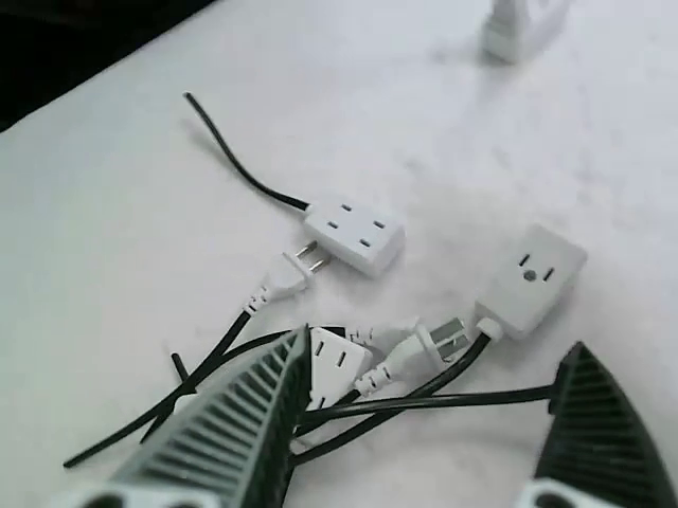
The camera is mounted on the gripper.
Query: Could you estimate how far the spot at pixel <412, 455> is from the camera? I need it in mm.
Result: 213 millimeters
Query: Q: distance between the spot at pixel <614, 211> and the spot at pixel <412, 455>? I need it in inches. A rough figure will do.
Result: 6 inches
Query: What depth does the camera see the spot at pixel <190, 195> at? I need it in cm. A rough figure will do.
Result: 31 centimeters
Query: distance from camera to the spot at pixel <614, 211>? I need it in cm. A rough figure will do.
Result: 23 centimeters
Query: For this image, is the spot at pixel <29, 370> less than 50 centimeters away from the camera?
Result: Yes
